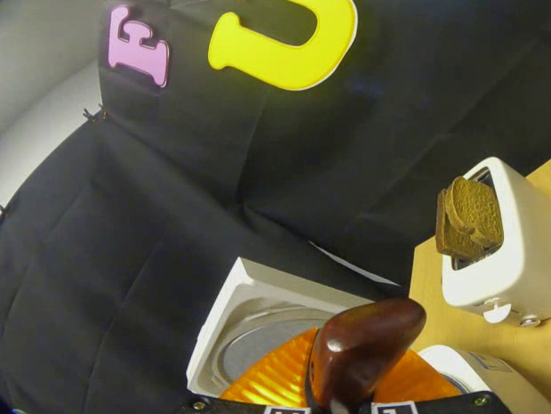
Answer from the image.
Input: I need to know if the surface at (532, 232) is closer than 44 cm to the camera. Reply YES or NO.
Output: YES
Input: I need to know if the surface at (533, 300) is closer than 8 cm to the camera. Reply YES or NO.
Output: NO
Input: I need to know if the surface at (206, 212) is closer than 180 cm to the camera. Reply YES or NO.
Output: YES
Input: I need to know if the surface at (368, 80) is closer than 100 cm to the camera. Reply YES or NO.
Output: YES
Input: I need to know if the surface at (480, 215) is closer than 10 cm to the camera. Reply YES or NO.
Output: NO
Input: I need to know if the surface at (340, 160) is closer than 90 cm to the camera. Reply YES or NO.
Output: YES
